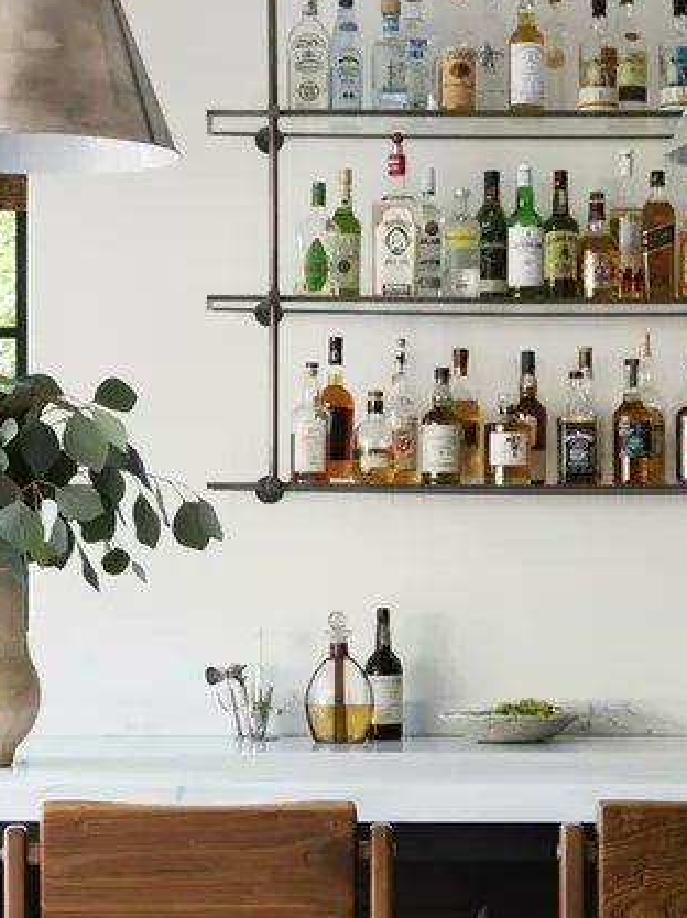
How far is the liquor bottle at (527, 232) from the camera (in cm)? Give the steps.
Endpoints: (525, 165), (522, 299)
True size ≈ 26.6 cm
Apparent size = √((525 − 522)² + (299 − 165)²) = 134 px
Focal length ≈ 2280 px
Depth = focal length × true size / apparent size = 2280 × 26.6 / 134 = 452.6 cm
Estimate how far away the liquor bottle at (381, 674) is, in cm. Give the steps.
Endpoints: (378, 608), (390, 741)
True size ≈ 27.0 cm
Apparent size = √((390 − 378)² + (741 − 608)²) = 134 px
Depth = focal length × true size / apparent size = 2280 × 27.0 / 134 = 459.4 cm
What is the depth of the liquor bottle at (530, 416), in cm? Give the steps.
Endpoints: (520, 353), (545, 480)
True size ≈ 25.9 cm
Apparent size = √((545 − 520)² + (480 − 353)²) = 129 px
Depth = focal length × true size / apparent size = 2280 × 25.9 / 129 = 457.8 cm
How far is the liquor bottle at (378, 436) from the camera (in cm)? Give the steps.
Endpoints: (374, 389), (376, 482)
True size ≈ 18.6 cm
Apparent size = √((376 − 374)² + (482 − 389)²) = 93 px
Depth = focal length × true size / apparent size = 2280 × 18.6 / 93 = 456.0 cm
